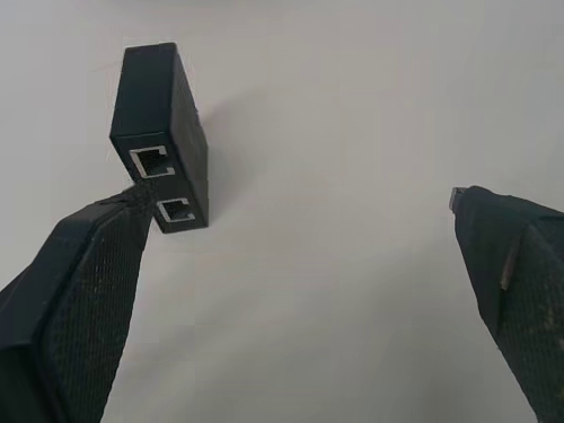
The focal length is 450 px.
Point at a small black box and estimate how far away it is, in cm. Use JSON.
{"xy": [158, 134], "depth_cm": 13.6}
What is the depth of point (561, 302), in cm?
6.4
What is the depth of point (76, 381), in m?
0.062
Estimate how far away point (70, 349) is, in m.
0.061
